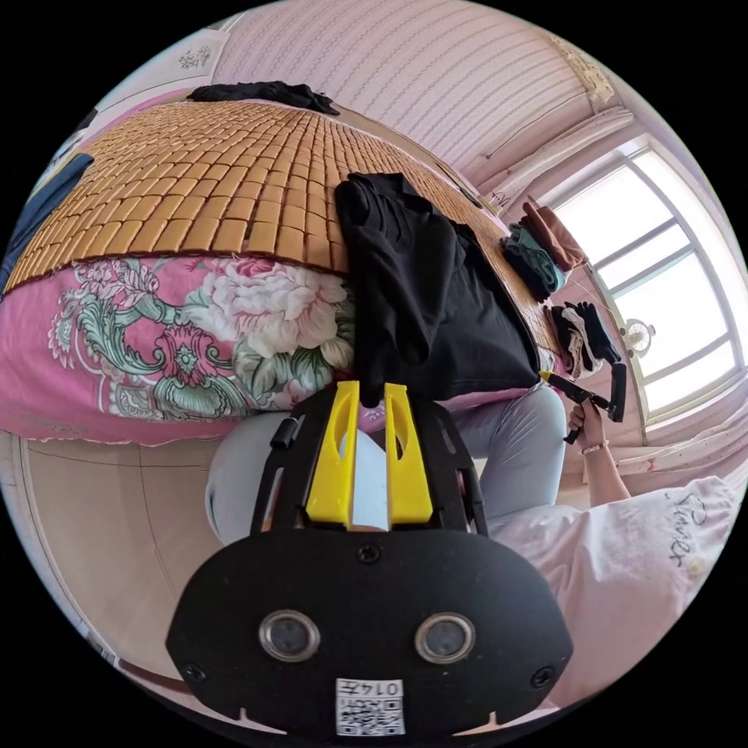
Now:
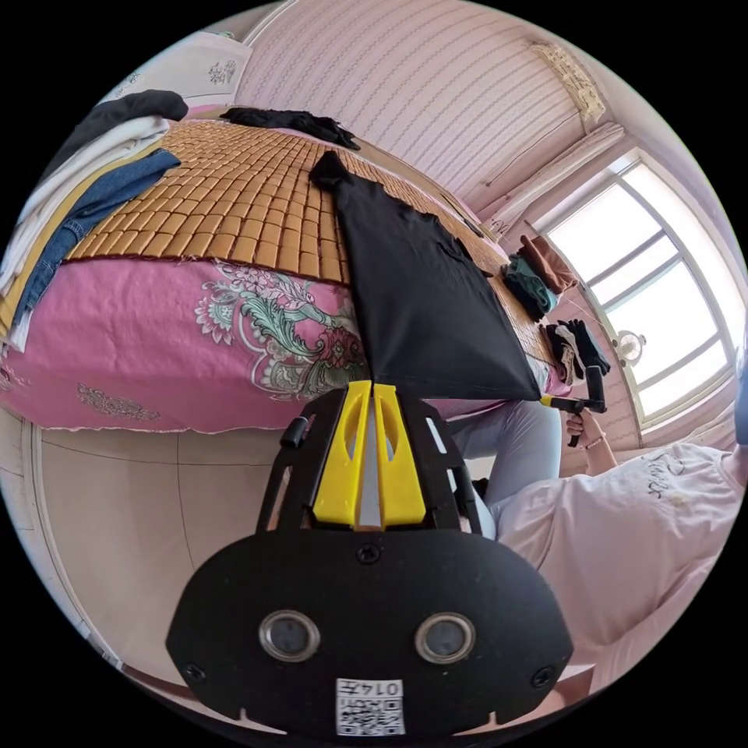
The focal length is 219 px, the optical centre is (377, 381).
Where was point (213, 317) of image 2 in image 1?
moved
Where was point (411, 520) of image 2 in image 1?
on the gripper
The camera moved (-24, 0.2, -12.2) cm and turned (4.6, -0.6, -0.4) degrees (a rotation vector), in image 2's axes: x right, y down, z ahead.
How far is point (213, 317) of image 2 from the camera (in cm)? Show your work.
Match in image 1: it moved, so can't triangulate
Depth ≈ 16.5 cm
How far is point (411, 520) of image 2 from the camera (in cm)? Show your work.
Match in image 1: it moves with the camera, so can't triangulate
Depth ≈ 5.9 cm
